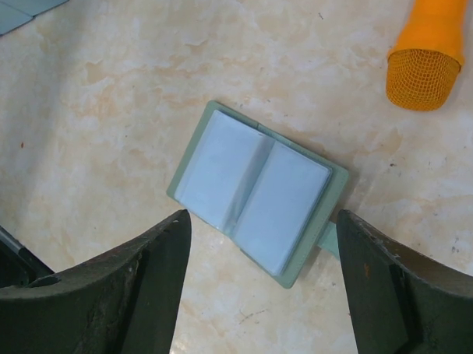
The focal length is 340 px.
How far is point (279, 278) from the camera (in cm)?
26.6
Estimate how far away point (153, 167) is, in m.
0.35
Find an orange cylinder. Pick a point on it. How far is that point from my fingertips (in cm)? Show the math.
Where the fingertips would meet: pixel (263, 216), depth ≈ 14.9 cm
Orange cylinder: pixel (425, 57), depth ≈ 21.2 cm
Ahead = object depth − fingertip depth = 21.2 − 14.9 = 6.3 cm
Right of the fingertips ≈ 10.0 cm
Down from the fingertips ≈ -9.1 cm
Straight-line distance = √(ahead² + right² + down²) = √(6.3² + 10.0² + (-9.1)²) = 14.9 cm
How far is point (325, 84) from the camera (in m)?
0.28
